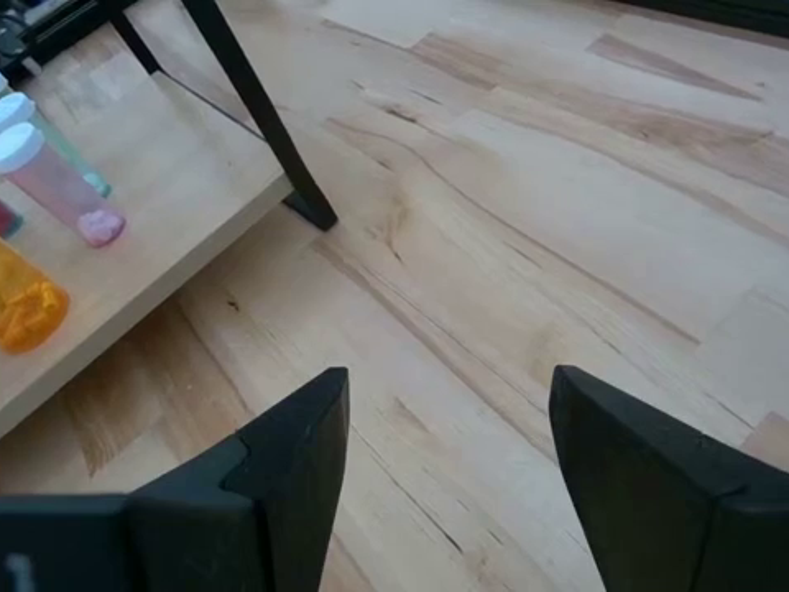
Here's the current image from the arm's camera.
fingertip approach offset of the pale round cap at (10, 109): 178 mm.
the pale round cap at (10, 109) L/R of the fingertips: Left.
planar end effector move to the white bottle cap at (10, 150): Left 182 mm; up 34 mm.
gripper advance to level with the white bottle cap at (10, 150): 147 mm.
